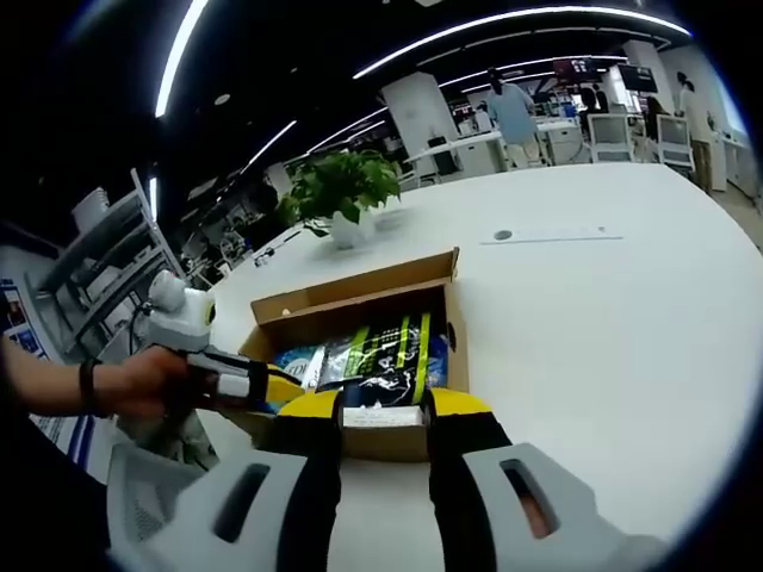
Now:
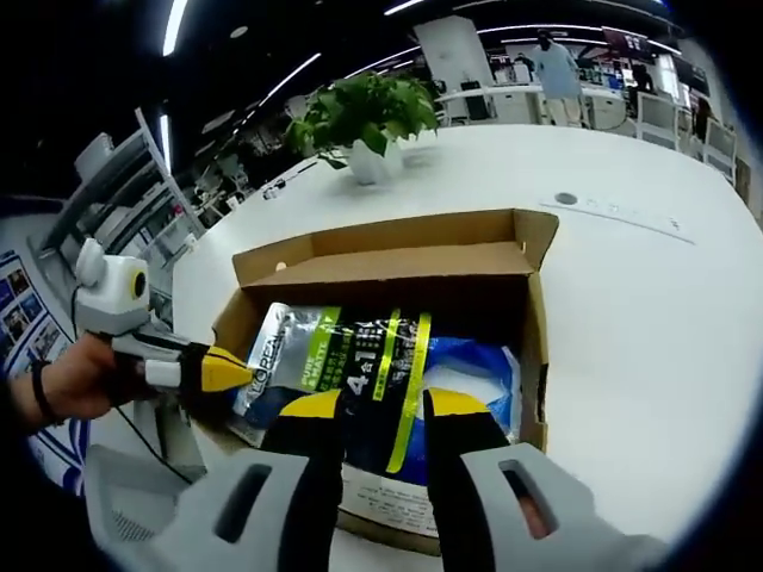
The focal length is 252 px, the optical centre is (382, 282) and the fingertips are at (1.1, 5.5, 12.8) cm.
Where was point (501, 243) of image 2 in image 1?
[442, 278]
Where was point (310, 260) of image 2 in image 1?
[306, 308]
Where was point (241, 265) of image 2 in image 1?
[258, 308]
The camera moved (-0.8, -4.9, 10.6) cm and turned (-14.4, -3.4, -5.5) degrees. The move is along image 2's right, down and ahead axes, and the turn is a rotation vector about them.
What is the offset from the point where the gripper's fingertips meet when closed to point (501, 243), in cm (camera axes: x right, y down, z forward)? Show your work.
Same point in image 1: (442, 278)
Lens distortion: too large to triangulate
Depth by eye ~ 25.8 cm
Right of the camera ~ 13.3 cm
Down from the camera ~ -4.3 cm
From the fingertips = (right, down, depth) - fingertips = (13.3, -4.3, 25.8) - (1.1, 5.5, 12.8) = (12.2, -9.8, 13.0) cm
Between the fingers? no
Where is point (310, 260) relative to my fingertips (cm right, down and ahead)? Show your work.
Same point in image 1: (306, 308)
Lens distortion: small
With the camera's turn undone = (306, 308) rotated by (14.4, 3.4, 5.5) degrees = (322, 238)
Parallax in y = 238 - 260 = -22 px
Pixels from centre = 238 - 282 = -44 px
Depth = (focal length * move down - pixels from centre * move ahead) / parallax = (252 * (-4.9) - (-44) * 10.6) / (-22) = (-1234.8 - (-466.4)) / (-22) = -768.4 / (-22) = 34.9 cm
Right of the camera ~ -10.3 cm
Down from the camera ~ -3.1 cm
From the fingertips = (right, down, depth) - fingertips = (-10.3, -3.1, 34.9) - (1.1, 5.5, 12.8) = (-11.4, -8.6, 22.1) cm
Between the fingers? no
